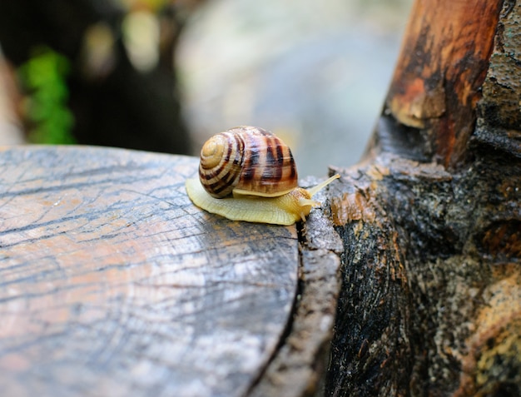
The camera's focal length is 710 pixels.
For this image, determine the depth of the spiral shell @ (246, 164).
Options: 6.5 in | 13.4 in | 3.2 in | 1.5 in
6.5 in
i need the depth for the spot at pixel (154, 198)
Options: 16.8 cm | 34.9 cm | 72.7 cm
16.8 cm
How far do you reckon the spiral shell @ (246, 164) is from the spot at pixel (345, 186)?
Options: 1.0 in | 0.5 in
1.0 in
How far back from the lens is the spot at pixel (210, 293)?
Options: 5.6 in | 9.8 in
5.6 in
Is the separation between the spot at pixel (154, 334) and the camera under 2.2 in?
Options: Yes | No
No
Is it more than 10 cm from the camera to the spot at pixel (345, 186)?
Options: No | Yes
Yes
